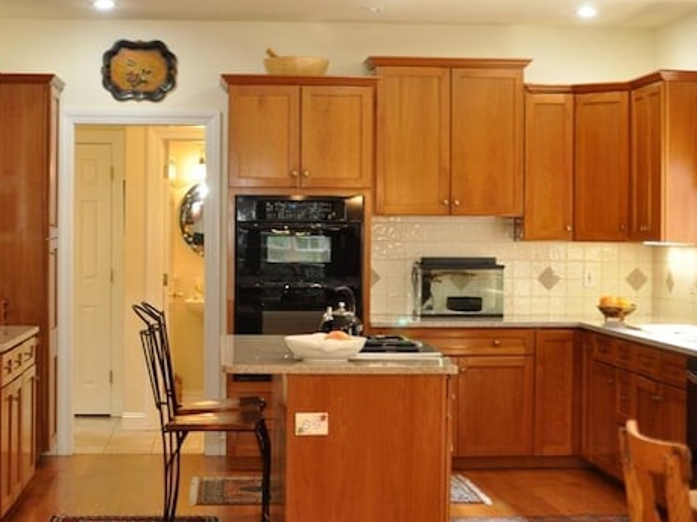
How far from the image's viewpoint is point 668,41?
243 inches

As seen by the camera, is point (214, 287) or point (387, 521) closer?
point (387, 521)

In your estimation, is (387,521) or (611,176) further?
(611,176)

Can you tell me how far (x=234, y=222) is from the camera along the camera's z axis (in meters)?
5.59

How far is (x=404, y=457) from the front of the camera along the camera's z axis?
3.53 meters

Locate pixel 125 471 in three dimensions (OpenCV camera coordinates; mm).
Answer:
(-1339, 1262, 5618)

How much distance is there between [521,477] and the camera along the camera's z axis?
222 inches

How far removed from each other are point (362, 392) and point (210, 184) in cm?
284

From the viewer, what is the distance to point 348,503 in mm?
3517

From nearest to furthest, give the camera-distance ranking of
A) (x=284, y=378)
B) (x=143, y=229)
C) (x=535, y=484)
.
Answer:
(x=284, y=378)
(x=535, y=484)
(x=143, y=229)

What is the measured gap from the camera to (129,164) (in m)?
7.14

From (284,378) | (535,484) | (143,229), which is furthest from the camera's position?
(143,229)

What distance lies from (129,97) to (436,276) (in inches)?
89.1

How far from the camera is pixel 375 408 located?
11.5ft

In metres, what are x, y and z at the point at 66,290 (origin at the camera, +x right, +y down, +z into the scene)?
(-1.79, 0.19, 5.92)

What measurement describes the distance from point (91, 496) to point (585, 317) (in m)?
3.26

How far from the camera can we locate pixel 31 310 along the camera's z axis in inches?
219

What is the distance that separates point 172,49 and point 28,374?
7.58 feet

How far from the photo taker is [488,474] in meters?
5.70

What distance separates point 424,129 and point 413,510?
9.43 feet

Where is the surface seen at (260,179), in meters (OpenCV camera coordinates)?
(-0.53, -0.49, 5.63)

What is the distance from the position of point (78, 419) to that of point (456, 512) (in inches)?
139
